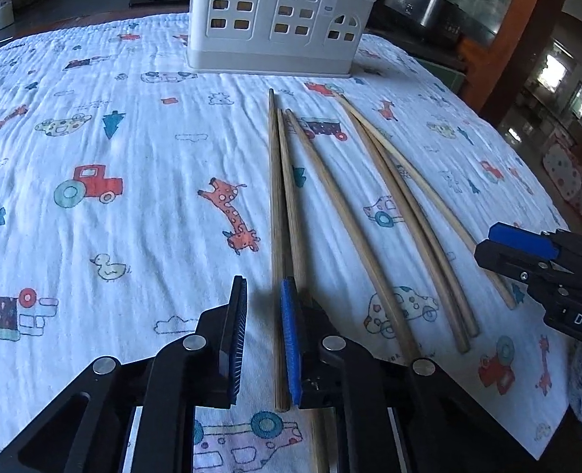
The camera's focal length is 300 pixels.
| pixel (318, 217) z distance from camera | 6.8 inches. |
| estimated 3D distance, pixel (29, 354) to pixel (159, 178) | 4.9 inches. |
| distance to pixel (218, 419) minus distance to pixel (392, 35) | -23.0 inches. |
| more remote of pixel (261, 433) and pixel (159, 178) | Pixel (159, 178). |
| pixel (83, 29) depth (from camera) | 11.0 inches. |
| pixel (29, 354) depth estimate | 3.4 inches. |
